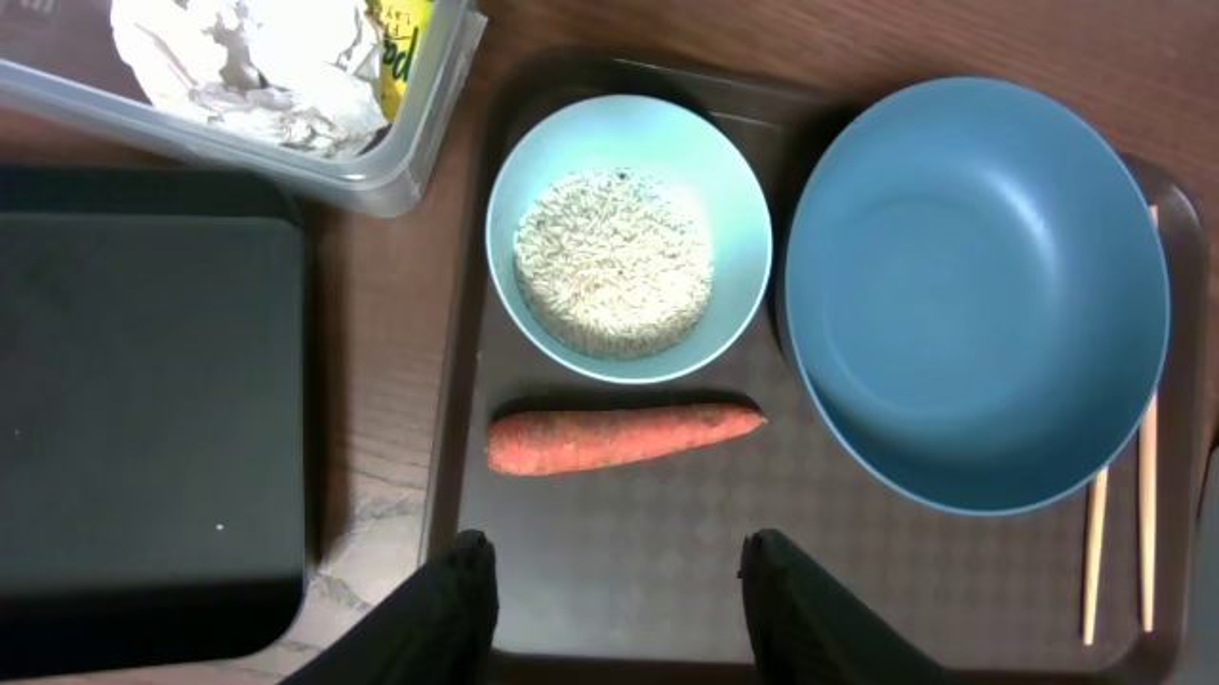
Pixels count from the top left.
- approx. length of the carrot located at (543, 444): 12 cm
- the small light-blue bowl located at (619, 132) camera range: 27 cm
